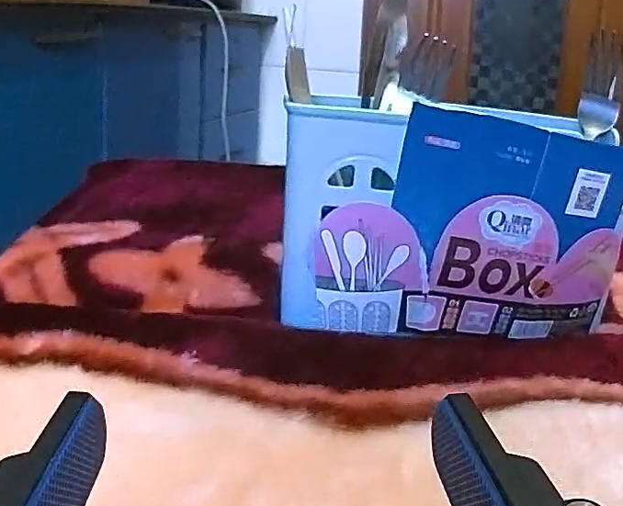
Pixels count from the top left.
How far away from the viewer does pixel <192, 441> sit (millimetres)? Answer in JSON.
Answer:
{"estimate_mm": 195}
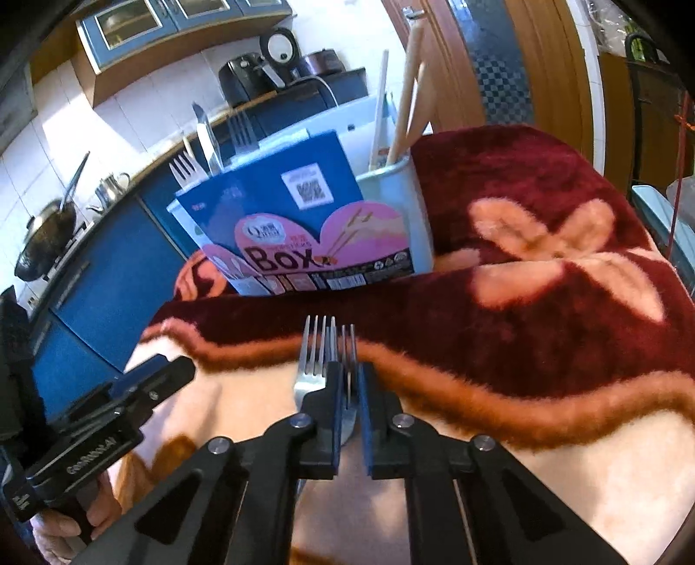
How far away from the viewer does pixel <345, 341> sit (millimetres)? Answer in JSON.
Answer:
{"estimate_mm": 151}
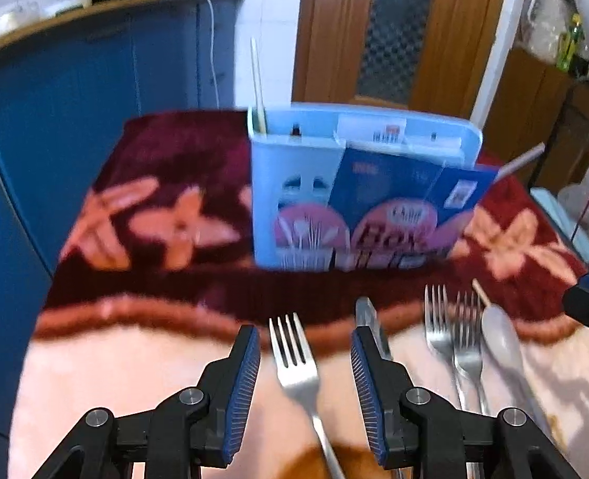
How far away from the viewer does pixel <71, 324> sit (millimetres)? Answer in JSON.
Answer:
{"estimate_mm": 198}
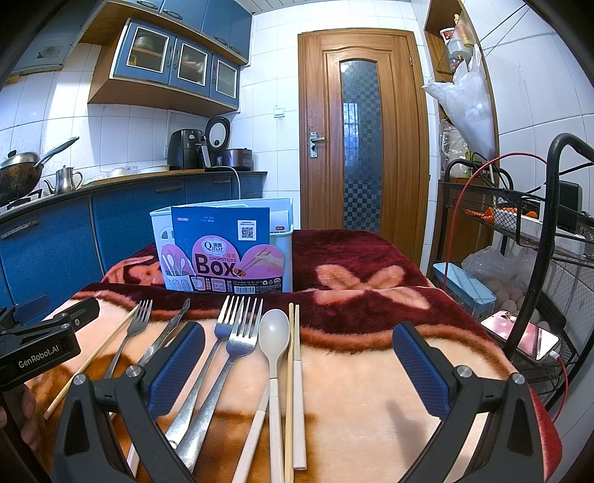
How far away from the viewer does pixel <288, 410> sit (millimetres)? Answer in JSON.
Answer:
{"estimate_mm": 122}
